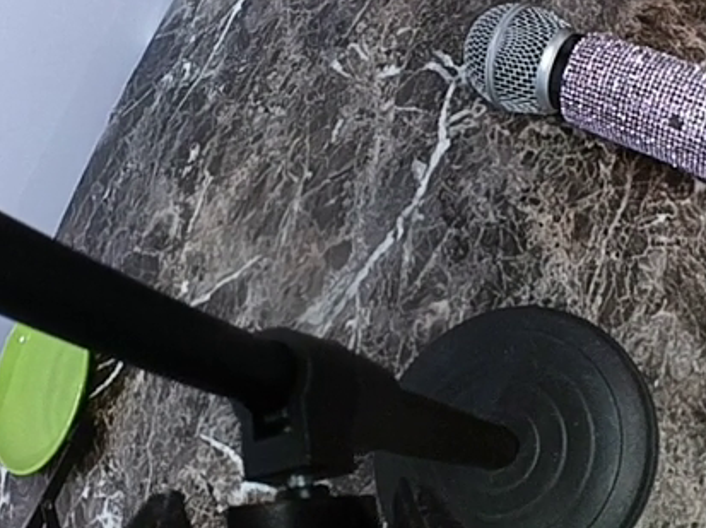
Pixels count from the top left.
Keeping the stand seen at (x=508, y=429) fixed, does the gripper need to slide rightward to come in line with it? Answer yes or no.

Yes.

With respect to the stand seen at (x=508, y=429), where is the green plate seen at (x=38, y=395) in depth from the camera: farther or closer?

Farther.

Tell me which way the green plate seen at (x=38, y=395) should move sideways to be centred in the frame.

Right.

